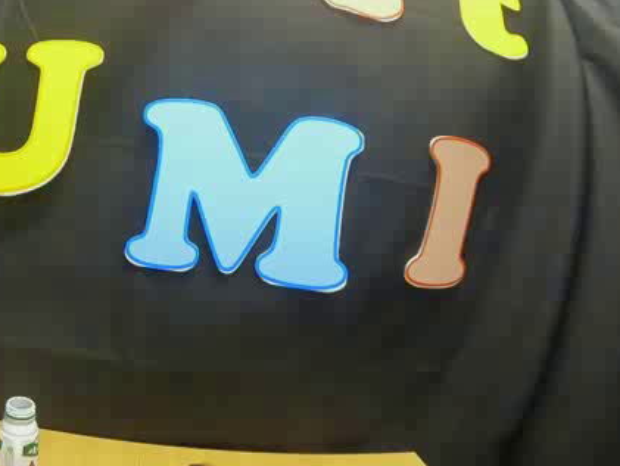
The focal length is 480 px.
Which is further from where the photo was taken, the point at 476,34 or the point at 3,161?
the point at 476,34

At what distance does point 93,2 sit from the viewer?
0.439m

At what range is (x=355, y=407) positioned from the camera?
607 mm

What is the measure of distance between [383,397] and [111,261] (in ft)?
1.341

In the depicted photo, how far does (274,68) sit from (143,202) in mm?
226

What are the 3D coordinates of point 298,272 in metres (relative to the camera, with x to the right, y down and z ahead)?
(-0.013, 0.050, 0.546)

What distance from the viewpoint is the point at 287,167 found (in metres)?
0.527

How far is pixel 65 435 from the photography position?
0.485m

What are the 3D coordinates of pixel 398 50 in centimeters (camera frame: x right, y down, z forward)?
(13.2, -25.6, 57.0)

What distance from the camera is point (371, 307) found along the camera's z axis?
0.589m

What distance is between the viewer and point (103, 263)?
476mm

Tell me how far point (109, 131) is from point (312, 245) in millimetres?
261

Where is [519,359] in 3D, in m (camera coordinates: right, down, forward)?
(0.351, 0.202, 0.696)

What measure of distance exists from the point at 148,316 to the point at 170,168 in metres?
0.186

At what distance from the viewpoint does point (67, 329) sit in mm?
469

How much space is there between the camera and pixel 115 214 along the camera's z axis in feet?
1.556

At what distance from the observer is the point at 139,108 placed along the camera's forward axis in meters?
0.470

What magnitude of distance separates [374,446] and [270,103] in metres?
0.527

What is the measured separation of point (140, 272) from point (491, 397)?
1.881 feet

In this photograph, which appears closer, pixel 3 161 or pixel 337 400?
pixel 3 161
